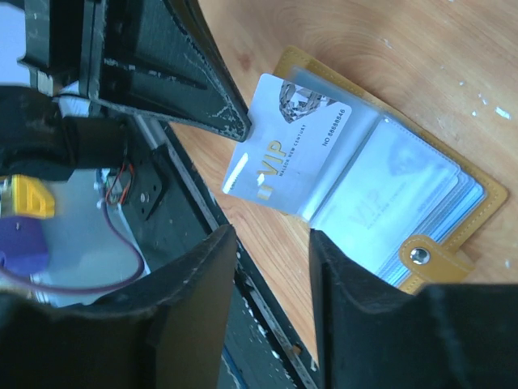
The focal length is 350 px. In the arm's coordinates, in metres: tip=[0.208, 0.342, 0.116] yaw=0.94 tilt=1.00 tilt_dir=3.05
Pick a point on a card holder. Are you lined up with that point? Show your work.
Card holder: at (446, 267)
Where the gripper would land if lowered straight down: (366, 213)
Gap right in the image ≈ 0.049 m
Gap up in the image ≈ -0.025 m
Image right, in the arm's axes = (cos(yaw), sin(yaw)) = (cos(0.94), sin(0.94)) = (0.590, 0.808)
Image up, in the arm's axes = (-sin(yaw), cos(yaw)) = (-0.808, 0.590)
Move = gap right × image right + gap up × image up = 0.049 × (0.590, 0.808) + (-0.025) × (-0.808, 0.590) = (0.049, 0.025) m
Target = tip + move = (0.208, 0.342) + (0.049, 0.025) = (0.257, 0.367) m
Length of the move = √(0.049² + 0.025²) = 0.055 m
Lined up (within 0.02 m)? 0.055 ≥ 0.02, so no
